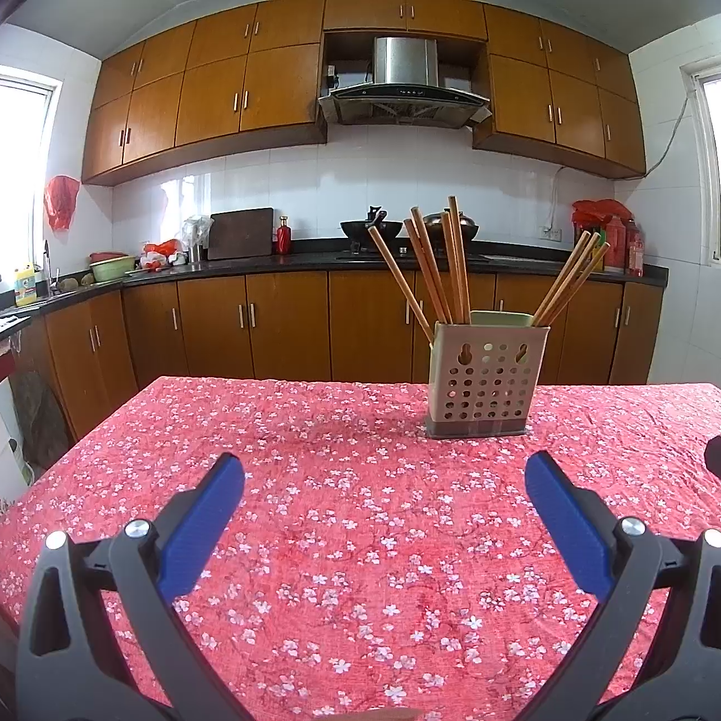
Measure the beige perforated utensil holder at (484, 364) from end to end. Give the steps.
True span ≈ 14.8 cm
Endpoints: (482, 436), (492, 311)
Apparent span = sqrt((492 - 482)^2 + (436 - 311)^2) = 125 px
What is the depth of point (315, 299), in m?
1.392
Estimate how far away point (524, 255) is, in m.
1.887
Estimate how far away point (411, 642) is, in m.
0.155
